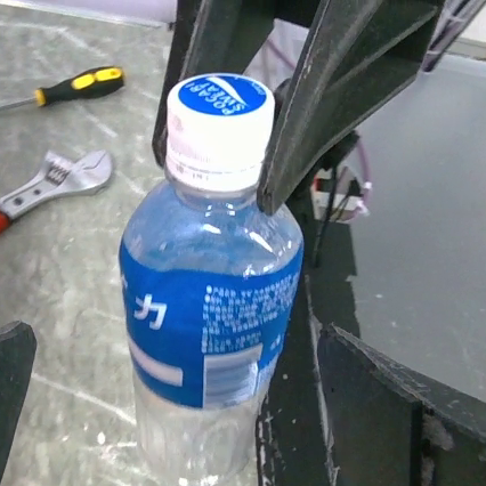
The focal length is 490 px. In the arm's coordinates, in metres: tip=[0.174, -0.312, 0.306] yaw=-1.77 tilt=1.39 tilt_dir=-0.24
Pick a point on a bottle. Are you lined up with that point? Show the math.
Bottle: at (210, 254)
Where the gripper would land if lowered straight down: (165, 352)
Error right in the picture ≈ 0.009 m
Error up in the picture ≈ 0.020 m
Picture right, in the arm's axes = (cos(yaw), sin(yaw)) = (cos(-1.77), sin(-1.77)) = (-0.198, -0.980)
Picture up, in the arm's axes = (-sin(yaw), cos(yaw)) = (0.980, -0.198)
Move = error right × picture right + error up × picture up = 0.009 × (-0.198, -0.980) + 0.020 × (0.980, -0.198) = (0.018, -0.013) m
Target = tip + move = (0.174, -0.312) + (0.018, -0.013) = (0.192, -0.325) m
Distance to move = √(0.018² + (-0.013)²) = 0.022 m
Lined up (within 0.02 m)? 0.022 ≥ 0.02, so no
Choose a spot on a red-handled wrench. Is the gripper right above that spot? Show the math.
Red-handled wrench: at (65, 178)
Where the gripper would land if lowered straight down: (165, 352)
Error right in the picture ≈ -0.076 m
Error up in the picture ≈ 0.266 m
Picture right, in the arm's axes = (cos(yaw), sin(yaw)) = (cos(-1.77), sin(-1.77)) = (-0.198, -0.980)
Picture up, in the arm's axes = (-sin(yaw), cos(yaw)) = (0.980, -0.198)
Move = error right × picture right + error up × picture up = -0.076 × (-0.198, -0.980) + 0.266 × (0.980, -0.198) = (0.276, 0.022) m
Target = tip + move = (0.174, -0.312) + (0.276, 0.022) = (0.450, -0.290) m
Distance to move = √(0.276² + 0.022²) = 0.277 m
Lined up (within 0.02 m)? 0.277 ≥ 0.02, so no
